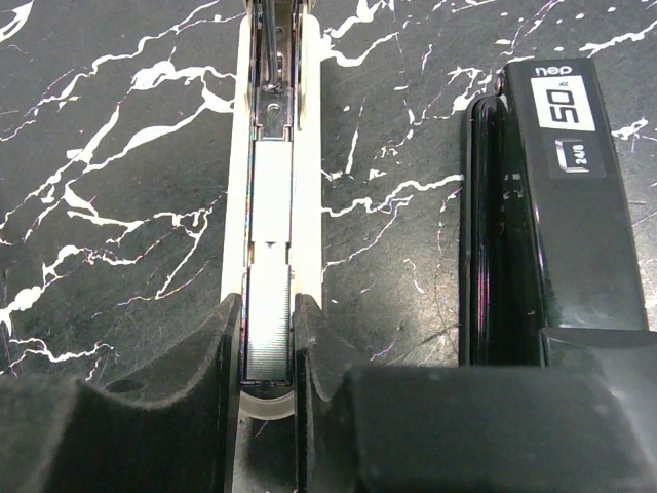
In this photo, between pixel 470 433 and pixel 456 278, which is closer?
pixel 470 433

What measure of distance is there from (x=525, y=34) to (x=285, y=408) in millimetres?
160

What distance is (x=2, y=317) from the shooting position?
178 mm

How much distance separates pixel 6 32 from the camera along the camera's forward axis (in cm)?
20.9

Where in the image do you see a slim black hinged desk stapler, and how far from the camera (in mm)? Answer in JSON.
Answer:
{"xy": [566, 227], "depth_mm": 112}

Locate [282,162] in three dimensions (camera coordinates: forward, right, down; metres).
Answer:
(0.138, -0.014, -0.026)

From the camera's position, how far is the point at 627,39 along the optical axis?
168 mm

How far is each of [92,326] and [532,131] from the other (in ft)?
0.556

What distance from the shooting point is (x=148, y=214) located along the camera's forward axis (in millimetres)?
179

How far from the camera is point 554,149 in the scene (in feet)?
0.396

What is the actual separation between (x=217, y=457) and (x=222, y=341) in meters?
0.029

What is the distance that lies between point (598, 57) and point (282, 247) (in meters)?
0.134

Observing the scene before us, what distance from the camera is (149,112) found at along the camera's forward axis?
18.9 cm

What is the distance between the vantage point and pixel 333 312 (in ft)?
0.529

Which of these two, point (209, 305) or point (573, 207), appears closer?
point (573, 207)

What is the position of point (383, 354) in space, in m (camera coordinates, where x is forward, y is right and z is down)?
(0.156, 0.019, 0.038)

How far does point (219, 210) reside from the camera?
0.175 meters

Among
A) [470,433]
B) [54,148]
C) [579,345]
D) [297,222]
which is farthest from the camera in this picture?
[54,148]

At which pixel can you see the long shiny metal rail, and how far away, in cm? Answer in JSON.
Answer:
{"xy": [272, 196], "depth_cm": 13.7}
